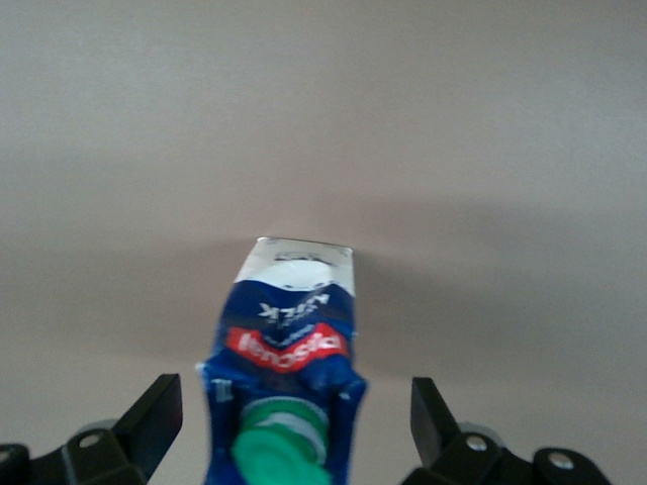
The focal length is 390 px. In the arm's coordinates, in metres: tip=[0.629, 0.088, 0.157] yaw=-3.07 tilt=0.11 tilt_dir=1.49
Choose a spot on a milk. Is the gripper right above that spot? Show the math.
Milk: pixel (288, 349)
Where the gripper would land: (300, 386)
Error right in the image ≈ -0.005 m
Error up in the image ≈ 0.018 m
Image right, in the arm's axes = (cos(yaw), sin(yaw)) = (cos(-3.07), sin(-3.07)) = (-0.997, -0.072)
Image up, in the arm's axes = (-sin(yaw), cos(yaw)) = (0.072, -0.997)
Move = error right · image right + error up · image up = -0.005 · (-0.997, -0.072) + 0.018 · (0.072, -0.997) = (0.006, -0.018) m
Goal = tip + move = (0.629, 0.088) + (0.006, -0.018) = (0.635, 0.070) m
Length of the move = √(0.006² + (-0.018)²) = 0.019 m
Lined up (within 0.02 m)? 0.019 < 0.02, so yes
